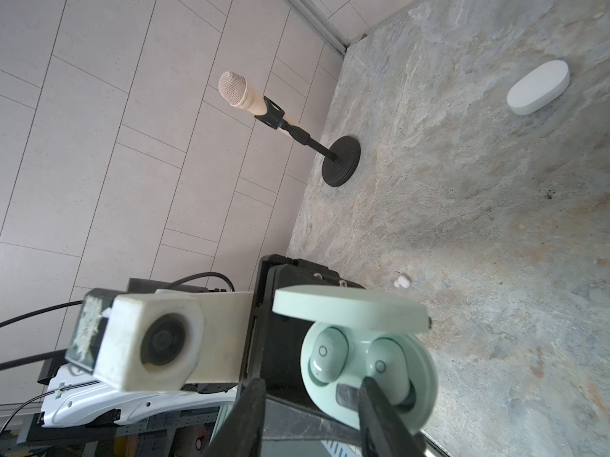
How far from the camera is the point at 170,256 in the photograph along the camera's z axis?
0.647 m

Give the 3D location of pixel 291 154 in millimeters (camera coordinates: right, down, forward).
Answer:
(-41, -204, 778)

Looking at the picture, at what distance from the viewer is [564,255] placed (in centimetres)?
27.8

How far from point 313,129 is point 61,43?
0.566m

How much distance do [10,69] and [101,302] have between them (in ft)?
2.097

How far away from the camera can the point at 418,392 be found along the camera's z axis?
0.083 m

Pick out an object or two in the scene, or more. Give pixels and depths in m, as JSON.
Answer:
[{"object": "mint-green charging case", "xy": [426, 375], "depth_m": 0.084}]

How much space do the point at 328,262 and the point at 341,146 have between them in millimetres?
261

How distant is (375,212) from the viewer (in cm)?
50.9

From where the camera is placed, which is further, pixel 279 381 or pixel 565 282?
pixel 565 282

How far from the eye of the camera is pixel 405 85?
0.531m

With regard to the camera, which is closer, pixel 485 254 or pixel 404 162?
pixel 485 254

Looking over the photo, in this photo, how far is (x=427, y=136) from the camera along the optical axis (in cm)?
45.8

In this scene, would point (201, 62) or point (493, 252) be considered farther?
point (201, 62)

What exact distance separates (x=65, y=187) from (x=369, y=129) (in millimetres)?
644

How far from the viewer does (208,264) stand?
0.697 metres

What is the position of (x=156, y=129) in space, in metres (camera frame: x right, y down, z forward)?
(-0.337, -0.208, 0.599)

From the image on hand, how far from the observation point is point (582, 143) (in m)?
0.292
